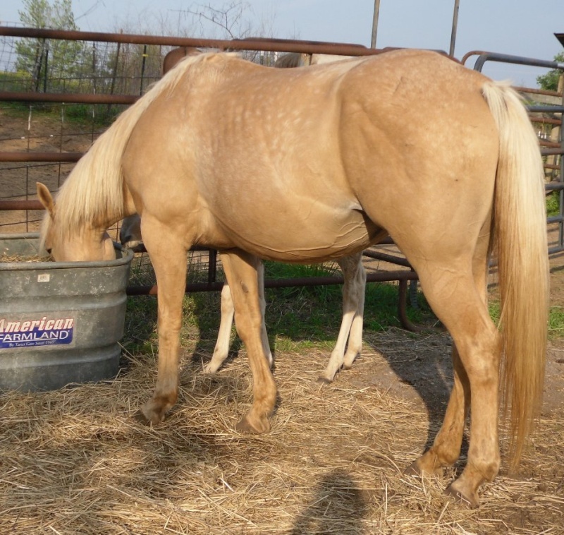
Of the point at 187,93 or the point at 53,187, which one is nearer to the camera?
the point at 187,93

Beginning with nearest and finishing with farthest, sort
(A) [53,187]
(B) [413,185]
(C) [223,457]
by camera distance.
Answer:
(B) [413,185] → (C) [223,457] → (A) [53,187]

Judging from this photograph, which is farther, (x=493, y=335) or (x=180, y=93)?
(x=180, y=93)

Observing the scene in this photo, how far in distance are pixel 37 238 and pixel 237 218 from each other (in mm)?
1826

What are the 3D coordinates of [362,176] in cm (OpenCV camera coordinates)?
(31, -35, 251)

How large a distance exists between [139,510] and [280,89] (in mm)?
1812

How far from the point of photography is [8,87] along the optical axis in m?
12.9

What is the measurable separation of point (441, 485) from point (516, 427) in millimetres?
409

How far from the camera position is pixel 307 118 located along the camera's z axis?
265 cm

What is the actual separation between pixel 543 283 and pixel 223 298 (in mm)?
2332

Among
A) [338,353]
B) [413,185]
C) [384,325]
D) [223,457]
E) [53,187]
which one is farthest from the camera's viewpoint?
[53,187]

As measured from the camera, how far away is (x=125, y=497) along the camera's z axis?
8.38ft

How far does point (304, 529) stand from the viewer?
2.39 m

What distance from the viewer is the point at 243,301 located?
11.7 ft

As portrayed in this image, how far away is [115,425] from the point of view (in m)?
3.28

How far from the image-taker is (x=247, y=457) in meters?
3.03

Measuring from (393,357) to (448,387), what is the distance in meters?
0.62

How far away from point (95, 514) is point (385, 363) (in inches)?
101

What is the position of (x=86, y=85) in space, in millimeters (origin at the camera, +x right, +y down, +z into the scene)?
(-3464, -3214, 11492)

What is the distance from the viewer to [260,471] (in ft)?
9.33

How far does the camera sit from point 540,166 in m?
2.47

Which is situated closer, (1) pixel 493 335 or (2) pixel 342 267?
(1) pixel 493 335

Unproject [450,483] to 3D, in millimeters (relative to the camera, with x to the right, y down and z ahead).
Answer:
(717, 918, 2768)
